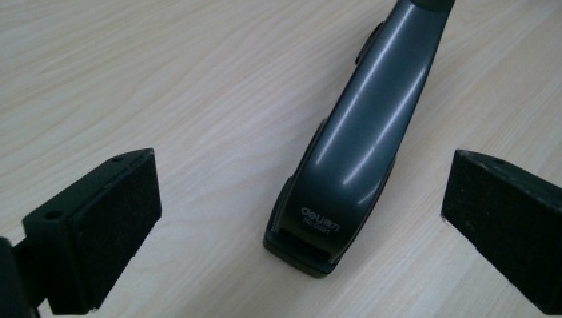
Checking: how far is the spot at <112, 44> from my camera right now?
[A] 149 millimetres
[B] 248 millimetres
B
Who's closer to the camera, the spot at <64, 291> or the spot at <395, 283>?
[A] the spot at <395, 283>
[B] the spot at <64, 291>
B
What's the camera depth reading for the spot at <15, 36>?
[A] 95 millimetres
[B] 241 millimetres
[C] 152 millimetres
B
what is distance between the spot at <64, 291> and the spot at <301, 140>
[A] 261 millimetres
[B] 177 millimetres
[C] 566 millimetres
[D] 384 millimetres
B
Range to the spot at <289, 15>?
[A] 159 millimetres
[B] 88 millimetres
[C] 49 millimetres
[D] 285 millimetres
D
